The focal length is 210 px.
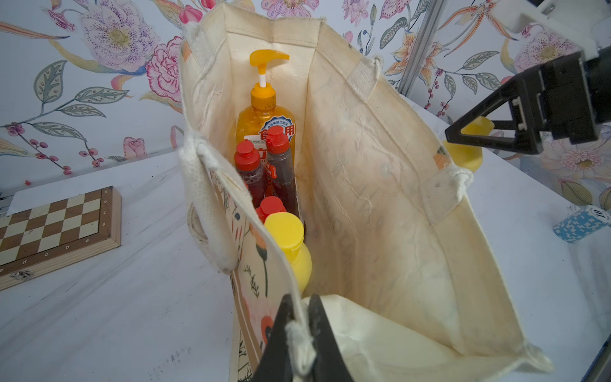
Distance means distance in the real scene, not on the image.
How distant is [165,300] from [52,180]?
43.2cm

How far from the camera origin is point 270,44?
27.6 centimetres

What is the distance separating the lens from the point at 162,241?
38.9cm

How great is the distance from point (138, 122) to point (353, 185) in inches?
20.88

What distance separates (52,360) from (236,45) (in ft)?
1.469

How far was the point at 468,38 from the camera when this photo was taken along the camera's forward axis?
631 mm

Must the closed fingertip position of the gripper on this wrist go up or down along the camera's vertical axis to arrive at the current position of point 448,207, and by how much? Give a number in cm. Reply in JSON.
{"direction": "up", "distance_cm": 3.6}

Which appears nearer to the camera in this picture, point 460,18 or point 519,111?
point 519,111

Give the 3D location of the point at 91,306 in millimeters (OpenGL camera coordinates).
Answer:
(-315, -168, -319)

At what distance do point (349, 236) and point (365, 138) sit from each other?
4.46 inches

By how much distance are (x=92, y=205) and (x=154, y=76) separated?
274 millimetres

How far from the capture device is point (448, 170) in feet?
0.495

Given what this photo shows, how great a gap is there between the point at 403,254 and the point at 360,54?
19.5 centimetres

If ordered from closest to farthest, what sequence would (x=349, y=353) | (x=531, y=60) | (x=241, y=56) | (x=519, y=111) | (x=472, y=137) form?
(x=349, y=353) → (x=519, y=111) → (x=472, y=137) → (x=241, y=56) → (x=531, y=60)

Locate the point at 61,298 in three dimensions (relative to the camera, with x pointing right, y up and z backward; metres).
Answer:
(-0.364, -0.159, -0.322)

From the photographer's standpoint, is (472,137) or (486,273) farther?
(472,137)

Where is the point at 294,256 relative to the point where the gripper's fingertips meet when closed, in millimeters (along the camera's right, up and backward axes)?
(-6, 6, -48)

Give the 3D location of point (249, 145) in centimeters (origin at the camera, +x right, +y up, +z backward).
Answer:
(-6.2, 4.4, -25.2)

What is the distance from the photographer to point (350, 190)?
0.841 feet

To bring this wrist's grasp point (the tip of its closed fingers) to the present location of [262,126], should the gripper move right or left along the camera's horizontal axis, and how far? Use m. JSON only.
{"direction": "left", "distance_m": 0.056}

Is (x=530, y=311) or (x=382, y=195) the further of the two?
(x=530, y=311)

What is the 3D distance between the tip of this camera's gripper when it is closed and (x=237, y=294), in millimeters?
72

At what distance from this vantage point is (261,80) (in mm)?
282

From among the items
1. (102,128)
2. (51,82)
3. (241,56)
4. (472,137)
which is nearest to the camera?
(472,137)

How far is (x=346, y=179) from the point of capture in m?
0.261

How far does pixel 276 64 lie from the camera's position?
0.948ft

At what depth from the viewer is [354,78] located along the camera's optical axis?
0.240 metres
